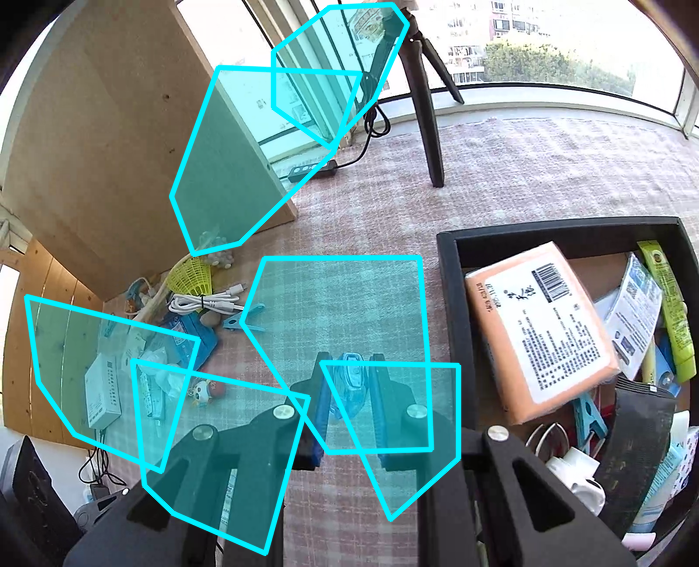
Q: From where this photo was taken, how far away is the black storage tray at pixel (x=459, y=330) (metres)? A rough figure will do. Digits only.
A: 0.16
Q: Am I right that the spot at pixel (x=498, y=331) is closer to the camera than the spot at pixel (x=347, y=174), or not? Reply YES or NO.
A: YES
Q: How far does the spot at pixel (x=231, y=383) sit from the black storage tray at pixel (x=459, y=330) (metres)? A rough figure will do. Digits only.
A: 0.23
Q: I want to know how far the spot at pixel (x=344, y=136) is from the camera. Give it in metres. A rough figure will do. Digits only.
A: 0.32
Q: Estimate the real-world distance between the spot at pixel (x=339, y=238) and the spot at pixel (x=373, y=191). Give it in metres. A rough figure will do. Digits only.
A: 0.07
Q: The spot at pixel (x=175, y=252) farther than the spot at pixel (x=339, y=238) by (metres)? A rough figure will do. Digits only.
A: 0.06
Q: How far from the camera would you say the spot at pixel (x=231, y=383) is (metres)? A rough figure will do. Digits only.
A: 0.26
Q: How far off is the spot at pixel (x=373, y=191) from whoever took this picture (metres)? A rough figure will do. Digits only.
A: 0.29
